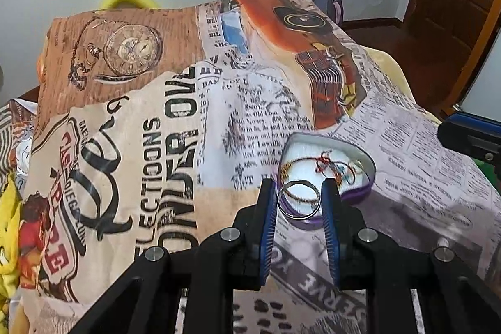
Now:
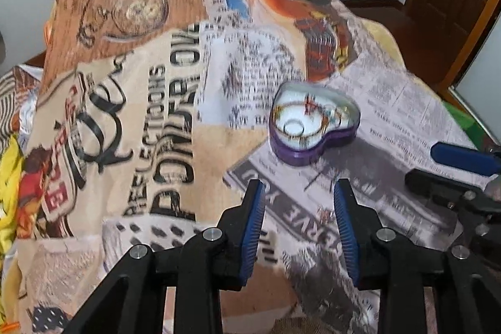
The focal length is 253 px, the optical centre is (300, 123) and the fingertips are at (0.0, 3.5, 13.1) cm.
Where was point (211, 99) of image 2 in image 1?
[212, 157]
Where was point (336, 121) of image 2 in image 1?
[350, 178]
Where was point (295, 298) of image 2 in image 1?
out of view
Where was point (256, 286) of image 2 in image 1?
out of view
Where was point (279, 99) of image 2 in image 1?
[287, 154]
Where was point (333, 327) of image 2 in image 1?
out of view
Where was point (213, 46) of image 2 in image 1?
[210, 94]
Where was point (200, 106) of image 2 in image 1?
[200, 167]
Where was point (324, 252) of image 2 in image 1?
[343, 320]
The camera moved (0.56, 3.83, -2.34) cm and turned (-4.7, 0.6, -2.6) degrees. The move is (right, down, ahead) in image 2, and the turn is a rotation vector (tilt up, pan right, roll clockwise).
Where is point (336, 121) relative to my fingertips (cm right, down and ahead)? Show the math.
Match in image 1: (350, 178)
Lens distortion: small
With the camera's turn undone = (350, 178) rotated by (4.7, -0.6, 2.6) degrees = (345, 159)
Disparity in y = 159 - 121 = 38 px
Pixels from centre = 159 - 123 = 36 px
Depth = (focal length * move down - pixels from centre * move ahead) / disparity = (253 * 3.83 - 36 * (-2.34)) / 38 = (968.99 - (-84.24)) / 38 = 1053.23 / 38 = 27.7 cm
Right of the camera = (x - centre x) * depth / focal length = (336 - 300) * 27.7 / 253 = 3.9 cm
Down from the camera = (y - centre y) * depth / focal length = (121 - 123) * 27.7 / 253 = -0.2 cm
From the fingertips = (right, down, depth) - fingertips = (3.9, -0.2, 27.7) - (0.0, 3.5, 13.1) = (3.9, -3.7, 14.6) cm
Between the fingers? no
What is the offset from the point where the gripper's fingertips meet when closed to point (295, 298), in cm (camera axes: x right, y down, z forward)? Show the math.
Match in image 1: out of view, so can't triangulate
Depth by eye ≈ 14.6 cm
Right of the camera ≈ -0.4 cm
Down from the camera ≈ 12.3 cm
From the fingertips = (right, down, depth) - fingertips = (-0.4, 12.3, 14.6) - (0.0, 3.5, 13.1) = (-0.4, 8.8, 1.5) cm
Between the fingers? no
